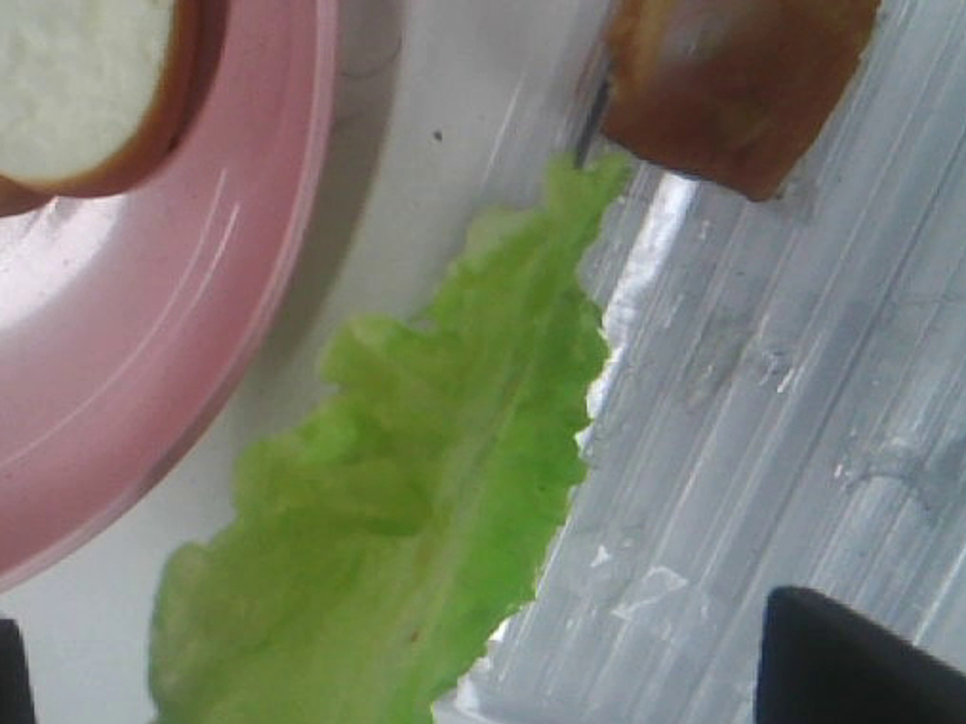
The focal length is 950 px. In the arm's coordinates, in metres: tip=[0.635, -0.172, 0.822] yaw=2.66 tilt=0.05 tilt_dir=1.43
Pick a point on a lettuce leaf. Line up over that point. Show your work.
Lettuce leaf: at (382, 574)
Where the gripper would land: (380, 634)
Offset right in the image ≈ 0.000 m
Offset up in the image ≈ 0.008 m
Image right, in the arm's axes = (cos(yaw), sin(yaw)) = (cos(2.66), sin(2.66)) = (-0.886, 0.463)
Image up, in the arm's axes = (-sin(yaw), cos(yaw)) = (-0.463, -0.886)
Move = offset right × image right + offset up × image up = 0.000 × (-0.886, 0.463) + 0.008 × (-0.463, -0.886) = (-0.004, -0.007) m
New position = tip + move = (0.635, -0.172) + (-0.004, -0.007) = (0.631, -0.179) m
Length of the move = √((-0.004)² + (-0.007)²) = 0.008 m
Lined up already (within 0.02 m)? 0.008 < 0.02, so yes
